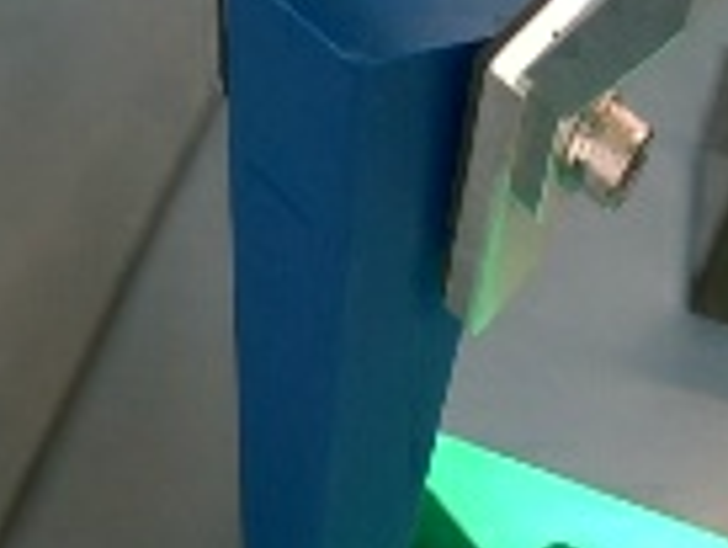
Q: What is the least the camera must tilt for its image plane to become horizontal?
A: 40°.
